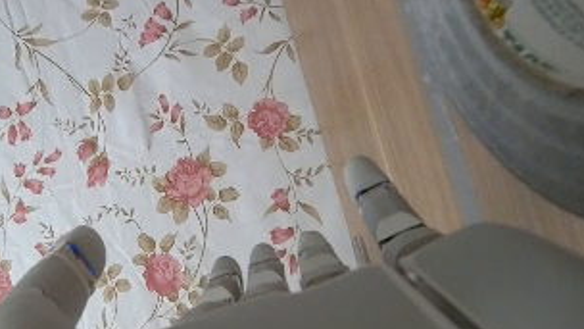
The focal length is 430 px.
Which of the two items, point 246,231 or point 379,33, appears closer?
point 379,33

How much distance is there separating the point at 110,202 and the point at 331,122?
0.824ft

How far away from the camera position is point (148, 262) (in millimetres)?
450

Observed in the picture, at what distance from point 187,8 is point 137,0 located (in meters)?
0.062

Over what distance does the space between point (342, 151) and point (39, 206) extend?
341mm

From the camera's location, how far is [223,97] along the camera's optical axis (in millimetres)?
490

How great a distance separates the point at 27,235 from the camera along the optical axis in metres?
0.436

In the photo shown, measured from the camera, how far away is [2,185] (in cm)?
44.2

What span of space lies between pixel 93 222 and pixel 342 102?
289 millimetres

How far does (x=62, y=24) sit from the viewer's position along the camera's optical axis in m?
0.481

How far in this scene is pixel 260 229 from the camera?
18.57 inches

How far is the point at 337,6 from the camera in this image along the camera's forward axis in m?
0.366

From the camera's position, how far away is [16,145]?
1.480 feet

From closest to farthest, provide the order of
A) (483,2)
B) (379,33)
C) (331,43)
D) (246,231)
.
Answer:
(483,2) < (379,33) < (331,43) < (246,231)

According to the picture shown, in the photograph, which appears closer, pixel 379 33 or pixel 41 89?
pixel 379 33

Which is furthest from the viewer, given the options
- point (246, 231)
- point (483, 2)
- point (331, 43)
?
point (246, 231)

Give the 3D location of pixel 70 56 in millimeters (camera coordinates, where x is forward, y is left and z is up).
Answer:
(476, 266, 123)

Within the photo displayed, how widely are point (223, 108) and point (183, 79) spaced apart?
5.7 cm

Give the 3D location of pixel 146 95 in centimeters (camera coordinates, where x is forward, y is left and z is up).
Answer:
(47.9, 16.8, 7.5)

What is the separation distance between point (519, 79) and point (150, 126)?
16.24 inches

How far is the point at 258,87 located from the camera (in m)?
0.496

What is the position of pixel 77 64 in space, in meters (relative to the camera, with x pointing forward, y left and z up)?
(0.476, 0.256, 0.114)
